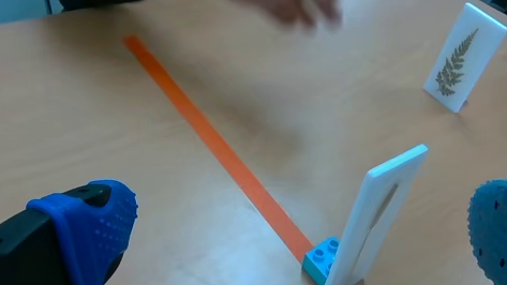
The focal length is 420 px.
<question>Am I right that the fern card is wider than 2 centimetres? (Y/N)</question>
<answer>Y</answer>
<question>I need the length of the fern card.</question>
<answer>around 10.9 centimetres</answer>
